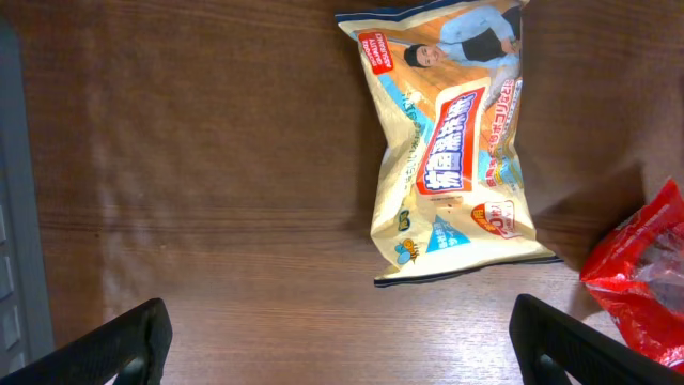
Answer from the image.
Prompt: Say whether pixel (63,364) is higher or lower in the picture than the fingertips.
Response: lower

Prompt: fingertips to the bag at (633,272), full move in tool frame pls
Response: right: 241 mm, down: 112 mm and forward: 157 mm

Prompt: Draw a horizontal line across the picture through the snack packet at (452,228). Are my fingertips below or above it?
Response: below

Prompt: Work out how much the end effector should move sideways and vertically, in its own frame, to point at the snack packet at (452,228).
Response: right: 80 mm and down: 62 mm

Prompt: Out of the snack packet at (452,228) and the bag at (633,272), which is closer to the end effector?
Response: snack packet

